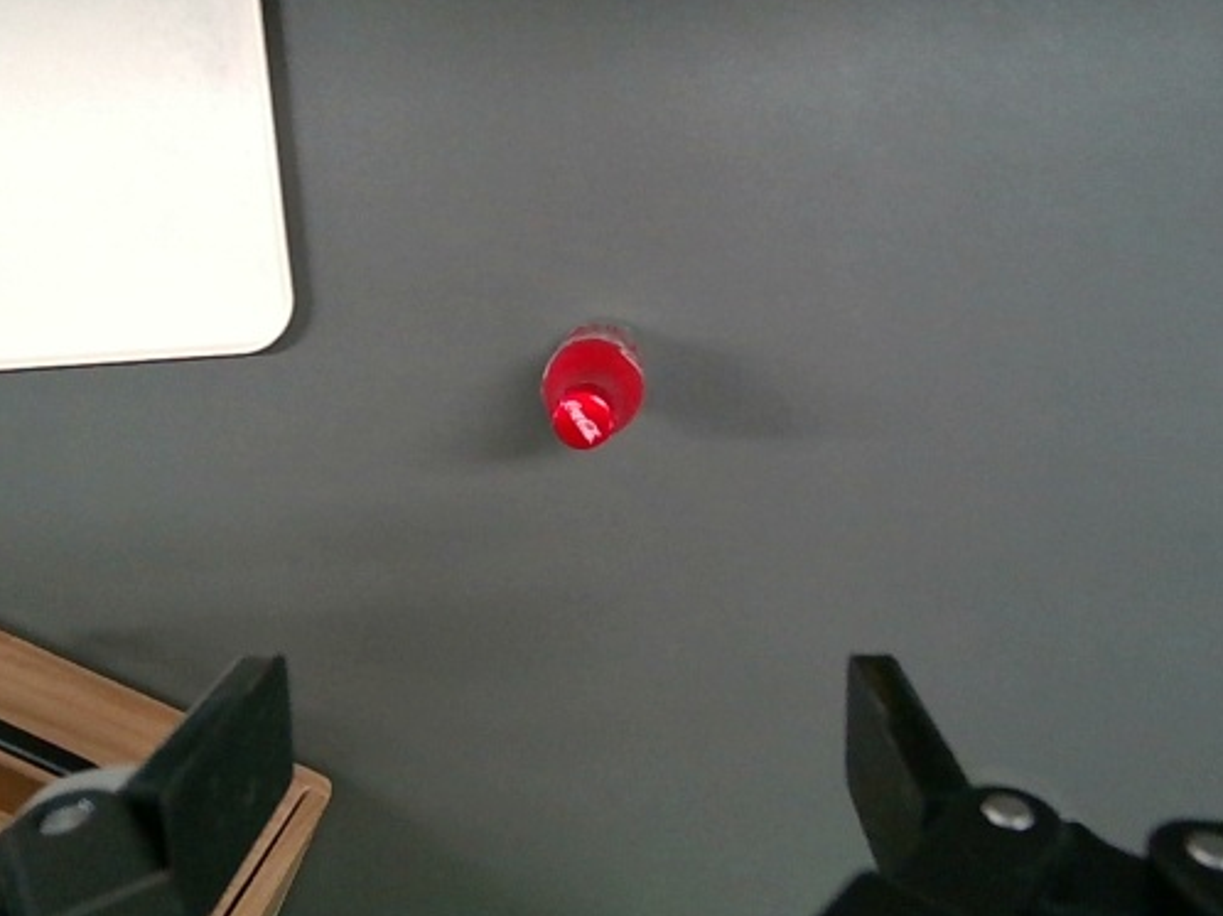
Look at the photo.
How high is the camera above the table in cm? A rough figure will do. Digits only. 61
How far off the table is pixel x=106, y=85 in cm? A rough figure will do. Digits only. 0
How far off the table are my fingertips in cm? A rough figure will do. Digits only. 46
